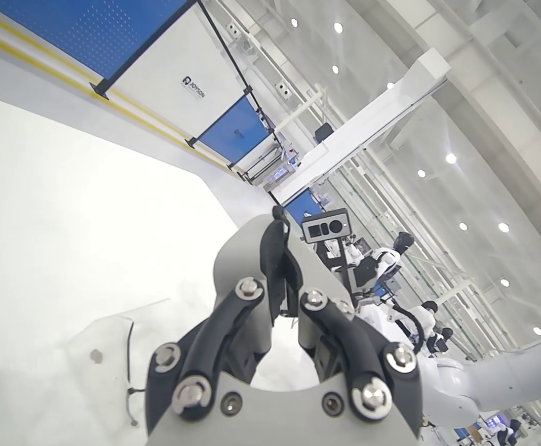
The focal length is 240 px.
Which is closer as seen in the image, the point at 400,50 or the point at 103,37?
the point at 103,37

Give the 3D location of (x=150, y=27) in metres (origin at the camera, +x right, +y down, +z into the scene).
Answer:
(-0.943, -1.535, 1.909)

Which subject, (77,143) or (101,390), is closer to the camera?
(101,390)

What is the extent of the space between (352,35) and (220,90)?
319.4 centimetres

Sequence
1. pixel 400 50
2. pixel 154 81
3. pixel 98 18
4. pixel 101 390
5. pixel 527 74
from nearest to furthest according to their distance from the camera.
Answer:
pixel 101 390, pixel 98 18, pixel 154 81, pixel 527 74, pixel 400 50

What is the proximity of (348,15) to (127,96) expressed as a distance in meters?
4.171

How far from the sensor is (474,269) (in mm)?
4963

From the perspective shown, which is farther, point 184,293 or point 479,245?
point 479,245

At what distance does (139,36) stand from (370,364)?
2.614 metres

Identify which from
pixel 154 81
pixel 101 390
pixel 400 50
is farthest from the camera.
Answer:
pixel 400 50

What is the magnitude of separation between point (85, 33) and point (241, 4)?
17.646 feet

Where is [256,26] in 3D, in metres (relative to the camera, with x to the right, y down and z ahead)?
(-0.343, -4.609, 5.702)

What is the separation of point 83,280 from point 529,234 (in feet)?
18.894

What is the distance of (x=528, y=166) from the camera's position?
300.6cm

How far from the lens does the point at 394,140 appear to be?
17.403 ft

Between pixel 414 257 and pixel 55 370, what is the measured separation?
6319mm

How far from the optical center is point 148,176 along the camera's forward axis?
0.521 metres

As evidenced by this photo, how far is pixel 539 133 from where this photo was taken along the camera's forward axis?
2890mm

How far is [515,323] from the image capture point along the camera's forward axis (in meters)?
4.534

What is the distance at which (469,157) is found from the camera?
13.092 ft

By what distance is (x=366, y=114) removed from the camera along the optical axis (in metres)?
4.297

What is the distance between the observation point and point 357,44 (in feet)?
14.632

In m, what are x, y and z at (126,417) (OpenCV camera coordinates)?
(-0.125, 0.167, 0.196)
